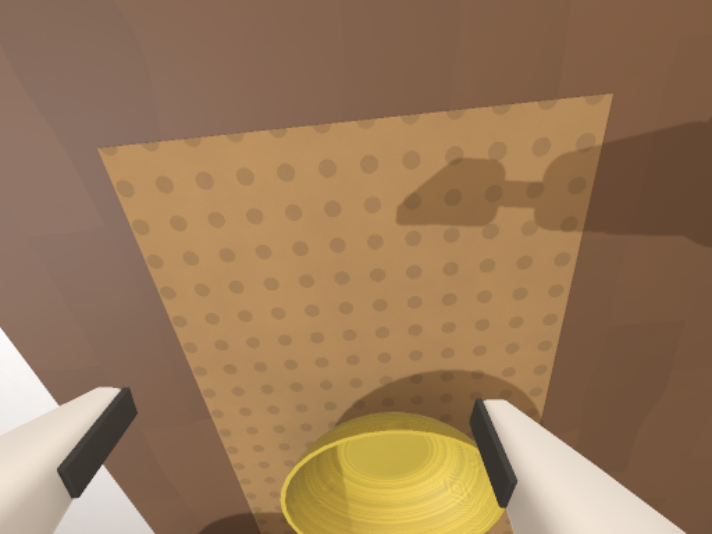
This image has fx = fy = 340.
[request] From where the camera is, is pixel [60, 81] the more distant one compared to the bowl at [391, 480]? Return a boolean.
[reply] False
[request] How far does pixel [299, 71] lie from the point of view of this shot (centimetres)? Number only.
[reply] 14.6
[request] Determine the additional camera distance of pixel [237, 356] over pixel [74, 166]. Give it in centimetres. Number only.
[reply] 5.4
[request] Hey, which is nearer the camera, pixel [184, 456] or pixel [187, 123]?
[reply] pixel [187, 123]
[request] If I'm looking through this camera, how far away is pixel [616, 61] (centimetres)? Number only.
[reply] 14.4
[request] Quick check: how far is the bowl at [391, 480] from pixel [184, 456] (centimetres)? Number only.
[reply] 16.5
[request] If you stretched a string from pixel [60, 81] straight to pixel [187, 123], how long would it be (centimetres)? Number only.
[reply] 5.4
